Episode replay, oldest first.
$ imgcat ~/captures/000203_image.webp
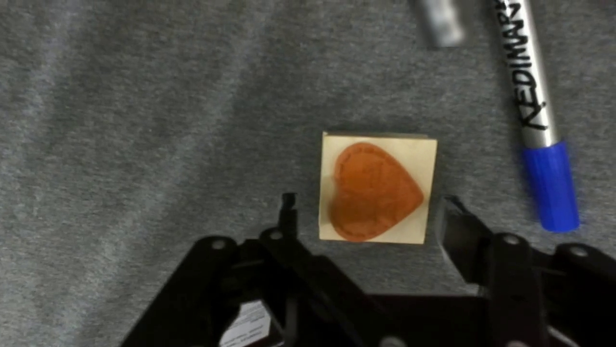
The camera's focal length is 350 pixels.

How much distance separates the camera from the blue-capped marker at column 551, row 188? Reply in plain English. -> Relative to the camera, the blue-capped marker at column 551, row 188 sits at a depth of 17.1 cm.
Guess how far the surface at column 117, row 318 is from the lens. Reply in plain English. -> From the viewpoint of this photo, the surface at column 117, row 318 is 20.8 cm away.
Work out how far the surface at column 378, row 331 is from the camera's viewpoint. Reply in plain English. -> The distance from the camera to the surface at column 378, row 331 is 7.2 cm.
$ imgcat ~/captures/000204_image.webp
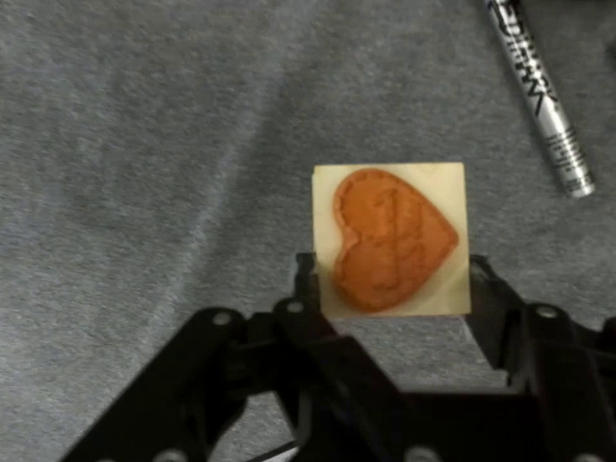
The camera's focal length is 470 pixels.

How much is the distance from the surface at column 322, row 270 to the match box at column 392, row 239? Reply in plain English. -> The distance separating the surface at column 322, row 270 and the match box at column 392, row 239 is roughly 2.4 cm.
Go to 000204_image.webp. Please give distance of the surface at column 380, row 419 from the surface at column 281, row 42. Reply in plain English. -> From the surface at column 380, row 419 to the surface at column 281, row 42 it is 20.9 cm.
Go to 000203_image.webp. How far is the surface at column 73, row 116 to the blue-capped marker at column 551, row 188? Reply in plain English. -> Going straight from the surface at column 73, row 116 to the blue-capped marker at column 551, row 188 covers 23.8 cm.
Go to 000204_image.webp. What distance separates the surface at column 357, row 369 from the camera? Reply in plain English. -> Along the camera's viewing axis, the surface at column 357, row 369 is 9.2 cm out.
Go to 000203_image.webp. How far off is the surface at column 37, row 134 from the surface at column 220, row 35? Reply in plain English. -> In the real scene, the surface at column 220, row 35 and the surface at column 37, row 134 are separated by 10.7 cm, point to point.
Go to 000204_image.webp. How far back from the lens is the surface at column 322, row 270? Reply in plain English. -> As far as I can tell, the surface at column 322, row 270 is 15.1 cm from the camera.
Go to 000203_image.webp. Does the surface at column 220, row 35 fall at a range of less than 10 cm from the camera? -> no
